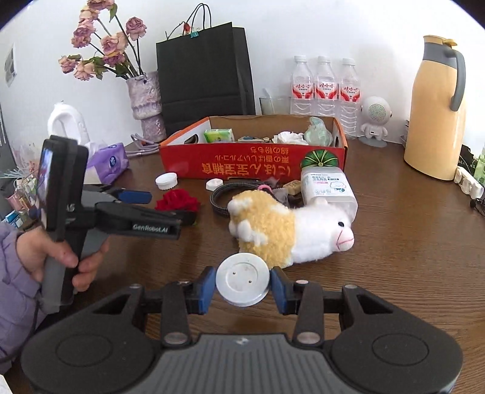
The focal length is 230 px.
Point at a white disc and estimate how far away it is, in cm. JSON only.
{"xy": [242, 280], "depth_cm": 12.9}
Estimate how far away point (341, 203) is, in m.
0.24
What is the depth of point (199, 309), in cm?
9.0
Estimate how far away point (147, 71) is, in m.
0.62
